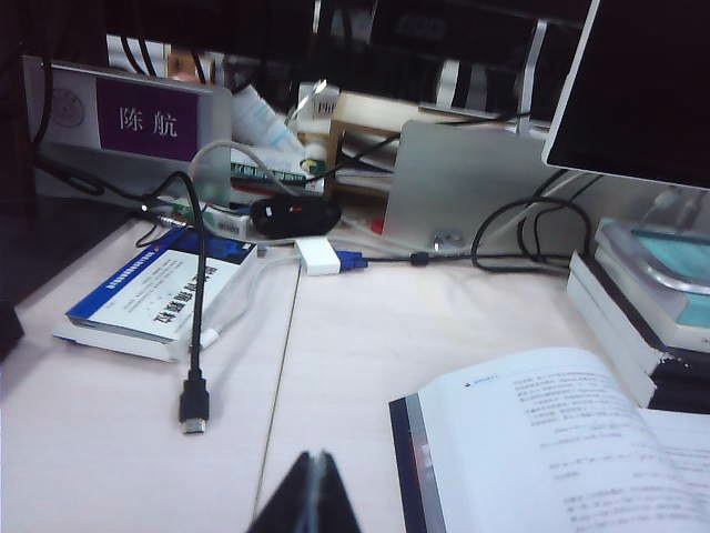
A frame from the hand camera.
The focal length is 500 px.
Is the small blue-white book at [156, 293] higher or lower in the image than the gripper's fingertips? higher
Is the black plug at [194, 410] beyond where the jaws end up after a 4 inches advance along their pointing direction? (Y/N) Y
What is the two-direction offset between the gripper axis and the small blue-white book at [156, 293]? left: 6.9 inches; down: 6.0 inches
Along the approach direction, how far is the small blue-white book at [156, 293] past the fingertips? 12.1 inches
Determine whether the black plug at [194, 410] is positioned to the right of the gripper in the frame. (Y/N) N
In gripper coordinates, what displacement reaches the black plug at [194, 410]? left: 4.3 inches; down: 6.9 inches; forward: 7.6 inches
